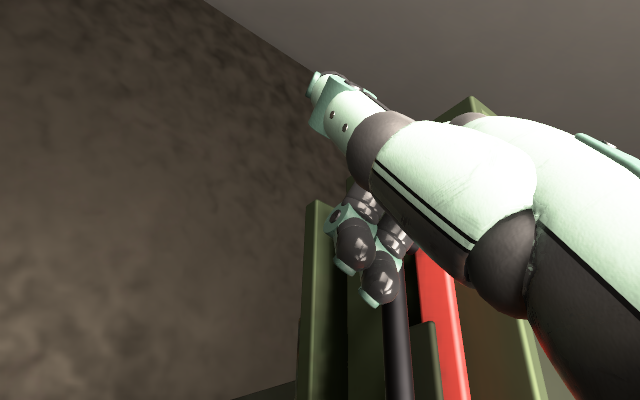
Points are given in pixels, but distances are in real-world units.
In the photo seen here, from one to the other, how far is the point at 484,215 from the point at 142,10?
4.600 feet

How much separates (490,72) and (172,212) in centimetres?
119.4

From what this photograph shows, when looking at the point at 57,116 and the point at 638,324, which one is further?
the point at 57,116

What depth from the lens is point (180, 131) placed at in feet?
3.905

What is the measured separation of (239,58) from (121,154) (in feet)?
1.823

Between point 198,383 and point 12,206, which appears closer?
point 12,206

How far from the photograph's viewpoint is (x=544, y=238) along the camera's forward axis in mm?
69

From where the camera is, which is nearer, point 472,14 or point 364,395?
point 364,395

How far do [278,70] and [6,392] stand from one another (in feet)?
3.750

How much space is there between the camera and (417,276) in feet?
0.666

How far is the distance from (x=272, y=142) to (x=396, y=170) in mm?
1320

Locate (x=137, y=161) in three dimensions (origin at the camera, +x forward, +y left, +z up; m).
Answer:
(1.074, 0.407, 0.086)

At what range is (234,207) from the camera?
1197mm

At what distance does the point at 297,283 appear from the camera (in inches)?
48.17

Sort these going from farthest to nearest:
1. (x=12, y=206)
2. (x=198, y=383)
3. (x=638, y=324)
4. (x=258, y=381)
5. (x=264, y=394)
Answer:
(x=258, y=381), (x=198, y=383), (x=12, y=206), (x=264, y=394), (x=638, y=324)

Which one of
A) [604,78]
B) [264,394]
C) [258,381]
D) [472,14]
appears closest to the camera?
[264,394]

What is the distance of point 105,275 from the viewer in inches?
36.23

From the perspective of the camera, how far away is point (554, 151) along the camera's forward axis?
3.23 inches

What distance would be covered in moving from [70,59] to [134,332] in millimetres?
624

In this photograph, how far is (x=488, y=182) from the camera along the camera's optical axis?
0.259 ft

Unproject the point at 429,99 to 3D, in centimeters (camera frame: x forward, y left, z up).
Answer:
(178.2, -40.5, 37.2)

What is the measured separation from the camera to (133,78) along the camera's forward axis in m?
1.167

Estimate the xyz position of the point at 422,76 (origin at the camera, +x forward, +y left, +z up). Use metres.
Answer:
(1.693, -0.361, 0.434)
